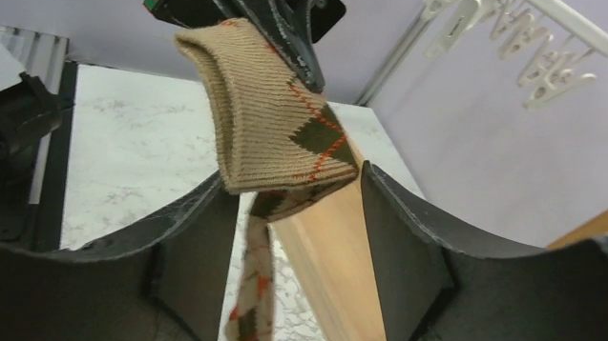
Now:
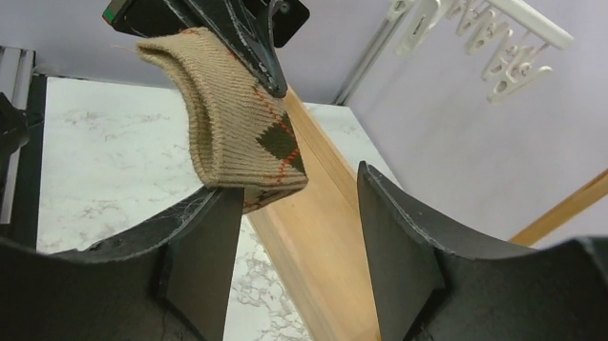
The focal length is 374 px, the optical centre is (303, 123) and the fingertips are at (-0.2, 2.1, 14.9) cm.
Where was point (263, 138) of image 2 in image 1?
[297, 135]
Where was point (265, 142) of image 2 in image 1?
[300, 139]
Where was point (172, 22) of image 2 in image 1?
[212, 12]
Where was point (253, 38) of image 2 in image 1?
[292, 31]
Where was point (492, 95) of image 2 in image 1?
[528, 102]
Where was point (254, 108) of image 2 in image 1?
[288, 105]
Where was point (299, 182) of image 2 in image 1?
[341, 173]
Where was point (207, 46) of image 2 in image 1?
[245, 39]
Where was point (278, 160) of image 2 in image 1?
[315, 155]
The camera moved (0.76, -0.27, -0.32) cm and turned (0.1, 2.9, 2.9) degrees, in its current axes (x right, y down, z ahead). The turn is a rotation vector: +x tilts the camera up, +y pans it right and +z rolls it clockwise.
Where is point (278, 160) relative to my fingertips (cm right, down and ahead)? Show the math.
Same point in image 1: (315, 155)
Lens distortion: small
With the camera's turn undone = (315, 155) rotated by (-0.1, -2.9, -2.9) degrees = (298, 155)
Disparity in x = 298 - 278 = 20 px
Pixels from centre = 298 - 303 = -5 px
Depth = (focal length · move right - pixels from centre · move ahead) / disparity = (374 · 0.76 - (-5) · (-0.32)) / 20 = (284.24 - 1.6) / 20 = 282.64 / 20 = 14.1 cm
Right of the camera = (x - centre x) · depth / focal length = (278 - 303) · 14.1 / 374 = -0.9 cm
Down from the camera = (y - centre y) · depth / focal length = (160 - 123) · 14.1 / 374 = 1.4 cm
Offset = (right, down, depth) - fingertips = (-0.9, 1.4, 14.1) - (-0.2, 2.1, 14.9) = (-0.7, -0.7, -0.8) cm
Between the fingers? maybe
